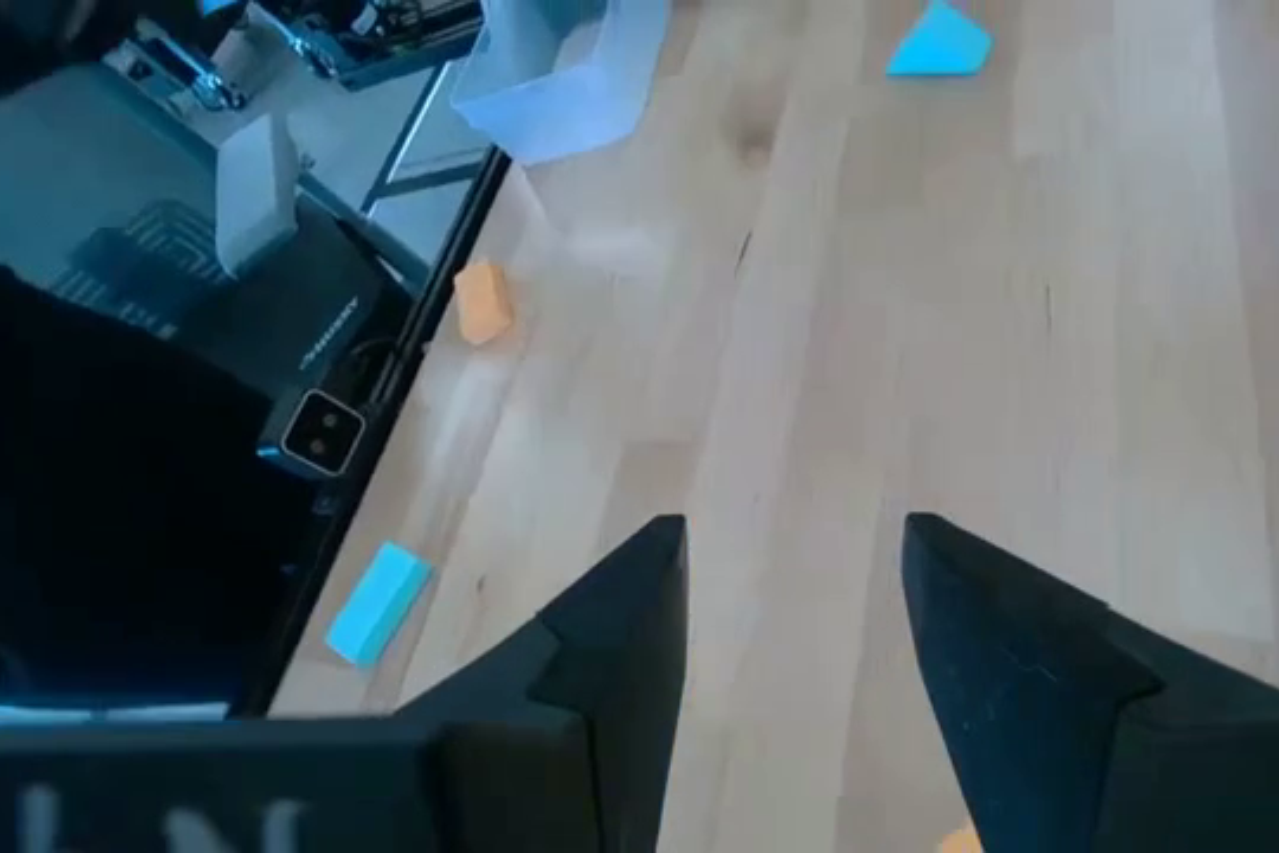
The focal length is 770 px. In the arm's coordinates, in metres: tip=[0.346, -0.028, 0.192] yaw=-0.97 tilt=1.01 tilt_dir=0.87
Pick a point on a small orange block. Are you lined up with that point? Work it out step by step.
Small orange block: at (484, 299)
Where the gripper would land if it went straight down: (992, 782)
Gap right in the image ≈ -0.263 m
Gap up in the image ≈ 0.301 m
Image right, in the arm's axes = (cos(yaw), sin(yaw)) = (cos(-0.97), sin(-0.97)) = (0.565, -0.825)
Image up, in the arm's axes = (-sin(yaw), cos(yaw)) = (0.825, 0.565)
Move = gap right * image right + gap up * image up = -0.263 * (0.565, -0.825) + 0.301 * (0.825, 0.565) = (0.100, 0.387) m
Goal = tip + move = (0.346, -0.028) + (0.100, 0.387) = (0.446, 0.359) m
Length of the move = sqrt(0.100^2 + 0.387^2) = 0.400 m
Lined up (within 0.02 m)? 0.400 >= 0.02, so no
